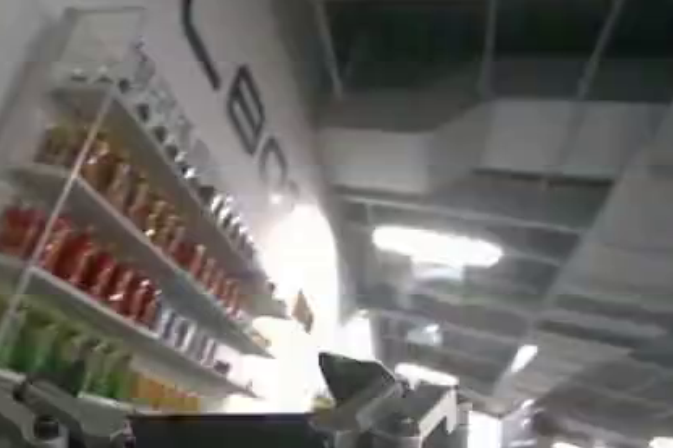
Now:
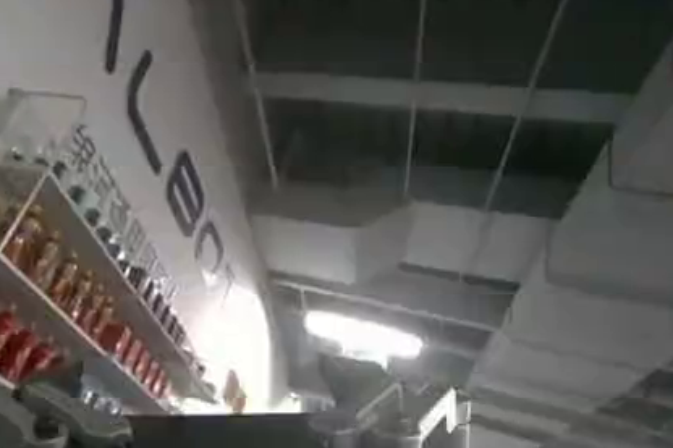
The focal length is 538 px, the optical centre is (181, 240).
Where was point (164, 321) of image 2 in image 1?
[234, 240]
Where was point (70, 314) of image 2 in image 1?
[145, 234]
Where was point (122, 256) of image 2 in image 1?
[190, 174]
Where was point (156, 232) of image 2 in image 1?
[219, 150]
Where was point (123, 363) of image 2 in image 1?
[198, 281]
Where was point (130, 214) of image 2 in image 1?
[192, 133]
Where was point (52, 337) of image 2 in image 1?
[130, 256]
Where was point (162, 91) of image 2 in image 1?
[216, 2]
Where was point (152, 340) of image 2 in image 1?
[224, 259]
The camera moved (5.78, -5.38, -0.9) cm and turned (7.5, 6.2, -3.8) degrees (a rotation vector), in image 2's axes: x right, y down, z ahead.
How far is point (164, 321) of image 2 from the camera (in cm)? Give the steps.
In image 1: (234, 240)
Lens distortion: small
Without the rotation = (234, 240) rotated by (-7.5, -6.2, 3.8) degrees = (173, 312)
Shift in x = 173 - 164 = 9 px, too small to triangulate
Depth ≈ 293.2 cm
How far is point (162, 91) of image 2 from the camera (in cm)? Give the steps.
In image 1: (216, 2)
Lens distortion: small
Without the rotation = (216, 2) rotated by (-7.5, -6.2, 3.8) degrees = (170, 83)
Shift in x = 170 - 162 = 8 px, too small to triangulate
Depth ≈ 311.3 cm
